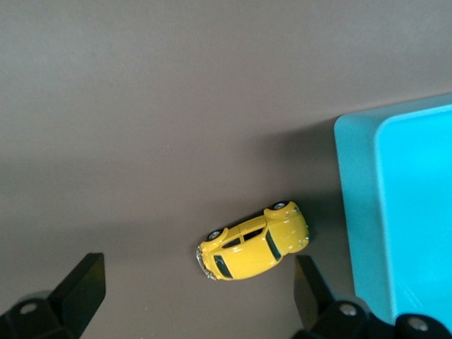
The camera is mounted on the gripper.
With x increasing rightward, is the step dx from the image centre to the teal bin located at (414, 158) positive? Yes.
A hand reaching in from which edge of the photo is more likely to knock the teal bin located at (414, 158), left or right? Right.
